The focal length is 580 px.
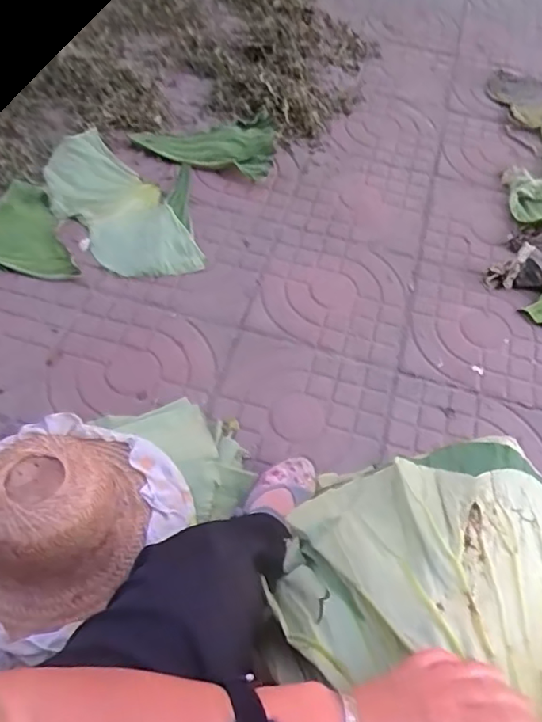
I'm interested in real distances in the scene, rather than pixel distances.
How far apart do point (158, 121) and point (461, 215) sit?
73.0 cm

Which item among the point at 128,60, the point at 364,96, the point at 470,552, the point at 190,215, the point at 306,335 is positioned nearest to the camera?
the point at 470,552

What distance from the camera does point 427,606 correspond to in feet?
1.681

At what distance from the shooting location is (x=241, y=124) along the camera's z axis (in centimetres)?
124.2

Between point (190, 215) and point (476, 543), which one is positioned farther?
point (190, 215)

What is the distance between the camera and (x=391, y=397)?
1.034 m

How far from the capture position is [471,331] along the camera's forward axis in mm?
1133

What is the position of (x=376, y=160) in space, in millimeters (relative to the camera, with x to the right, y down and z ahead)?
(252, -478, 1370)

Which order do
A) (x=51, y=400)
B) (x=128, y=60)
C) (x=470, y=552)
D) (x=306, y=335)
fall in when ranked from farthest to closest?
(x=128, y=60), (x=306, y=335), (x=51, y=400), (x=470, y=552)

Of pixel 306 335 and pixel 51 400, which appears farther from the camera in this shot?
pixel 306 335

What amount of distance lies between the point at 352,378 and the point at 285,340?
0.471 ft

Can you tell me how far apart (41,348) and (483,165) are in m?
1.129

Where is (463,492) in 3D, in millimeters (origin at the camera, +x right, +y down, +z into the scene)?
(204, 140, 610)

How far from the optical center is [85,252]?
3.760ft

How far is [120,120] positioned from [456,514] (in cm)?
114.4

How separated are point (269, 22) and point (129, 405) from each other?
47.85 inches

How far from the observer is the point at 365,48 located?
1700mm

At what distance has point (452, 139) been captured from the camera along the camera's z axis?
1461 mm

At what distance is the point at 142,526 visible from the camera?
763mm

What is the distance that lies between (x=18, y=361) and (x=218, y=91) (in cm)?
75.3

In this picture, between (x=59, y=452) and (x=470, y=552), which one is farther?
(x=59, y=452)

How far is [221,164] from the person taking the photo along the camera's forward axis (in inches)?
49.78

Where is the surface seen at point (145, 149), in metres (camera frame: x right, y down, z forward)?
(-0.279, -0.472, 1.281)
